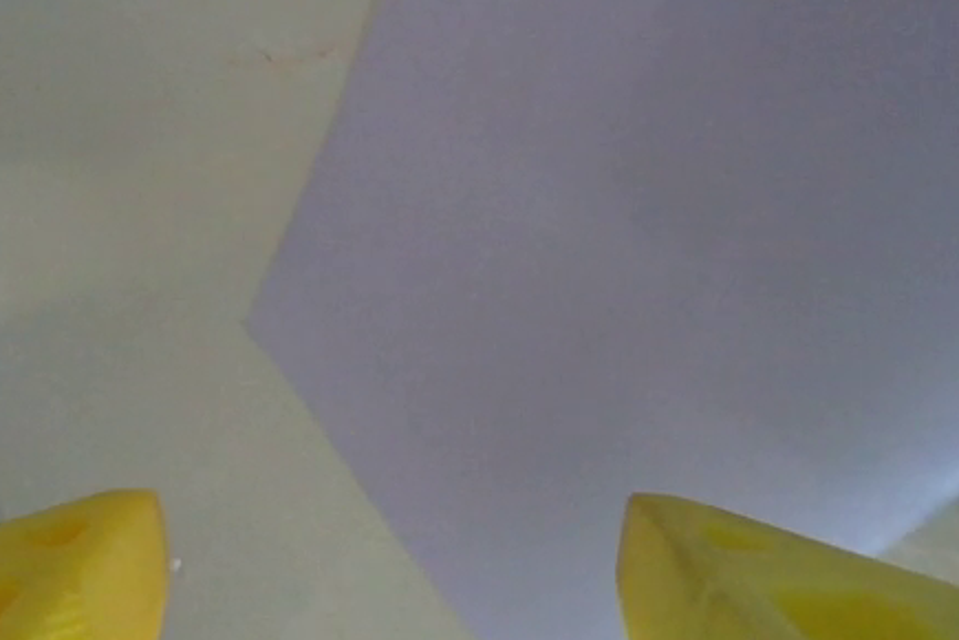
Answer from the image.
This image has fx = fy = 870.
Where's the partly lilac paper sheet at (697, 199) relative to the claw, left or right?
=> right
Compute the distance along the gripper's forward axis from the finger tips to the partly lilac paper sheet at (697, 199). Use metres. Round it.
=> 0.03
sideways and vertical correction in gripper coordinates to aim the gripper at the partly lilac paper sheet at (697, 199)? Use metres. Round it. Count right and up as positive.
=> [0.04, 0.03]
